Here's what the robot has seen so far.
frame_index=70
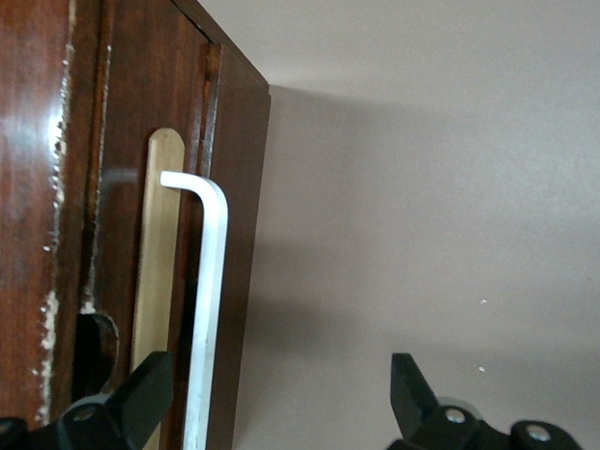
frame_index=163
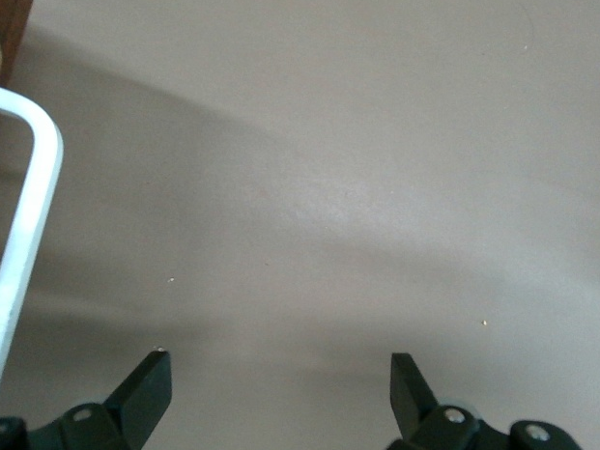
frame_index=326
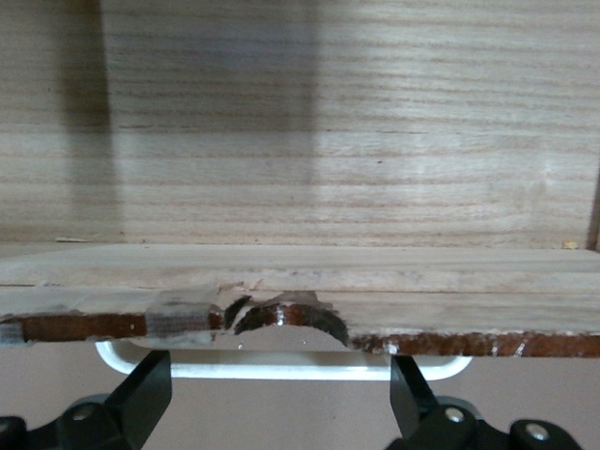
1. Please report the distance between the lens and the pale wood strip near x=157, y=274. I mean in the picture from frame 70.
Close to 7.2 in.
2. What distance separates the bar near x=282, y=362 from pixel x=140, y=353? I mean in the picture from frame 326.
Around 2.4 in.
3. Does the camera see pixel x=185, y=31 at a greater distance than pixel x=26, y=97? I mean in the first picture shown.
Yes.
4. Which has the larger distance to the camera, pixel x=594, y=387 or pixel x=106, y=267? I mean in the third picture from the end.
Pixel x=594, y=387, it's more distant.
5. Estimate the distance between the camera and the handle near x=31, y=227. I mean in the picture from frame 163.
Close to 5.4 in.
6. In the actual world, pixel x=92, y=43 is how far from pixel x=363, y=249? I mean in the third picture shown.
Approximately 6.1 in.
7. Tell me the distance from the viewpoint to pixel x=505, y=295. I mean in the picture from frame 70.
Around 11.4 in.
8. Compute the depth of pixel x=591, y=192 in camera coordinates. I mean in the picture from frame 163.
Depth: 17.1 in.
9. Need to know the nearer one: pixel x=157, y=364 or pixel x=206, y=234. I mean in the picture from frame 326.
Looks like pixel x=157, y=364.
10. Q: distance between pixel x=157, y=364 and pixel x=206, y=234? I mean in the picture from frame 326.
The distance is about 2.6 in.
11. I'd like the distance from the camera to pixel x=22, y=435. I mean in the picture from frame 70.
Approximately 3.8 in.
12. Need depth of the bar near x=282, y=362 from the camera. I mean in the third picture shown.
6.5 in, roughly.
